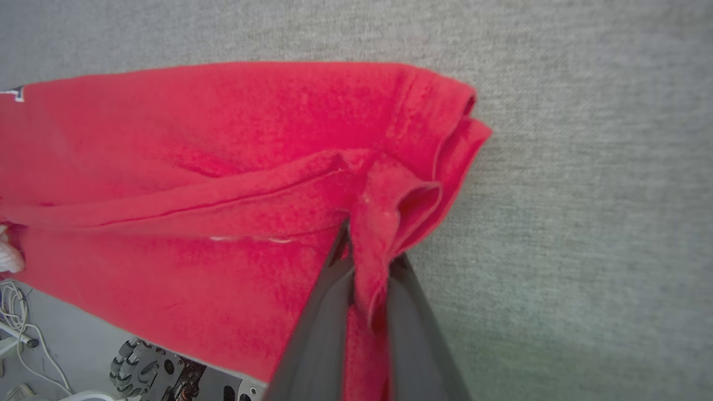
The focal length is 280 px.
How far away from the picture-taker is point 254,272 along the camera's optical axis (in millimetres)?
112

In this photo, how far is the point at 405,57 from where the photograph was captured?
3.39 inches

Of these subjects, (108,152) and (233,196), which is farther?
(108,152)

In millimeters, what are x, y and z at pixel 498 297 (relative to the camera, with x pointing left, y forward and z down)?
(-45, 86, 31)

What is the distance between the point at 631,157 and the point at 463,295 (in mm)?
60

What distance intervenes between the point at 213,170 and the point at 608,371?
0.496 feet

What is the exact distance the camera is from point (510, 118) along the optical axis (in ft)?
0.256

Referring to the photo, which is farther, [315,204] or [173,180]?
[173,180]

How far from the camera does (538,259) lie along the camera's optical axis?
0.081 metres

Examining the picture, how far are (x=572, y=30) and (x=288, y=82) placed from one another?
0.085 meters

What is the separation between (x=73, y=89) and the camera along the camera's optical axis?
0.440ft

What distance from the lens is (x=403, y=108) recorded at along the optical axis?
83 mm

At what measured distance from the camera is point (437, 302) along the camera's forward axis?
93mm

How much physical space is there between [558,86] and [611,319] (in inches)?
2.69

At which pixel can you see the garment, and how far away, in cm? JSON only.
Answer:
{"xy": [222, 167], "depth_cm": 10.9}

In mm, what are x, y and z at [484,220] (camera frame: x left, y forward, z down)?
(-40, 84, 7)
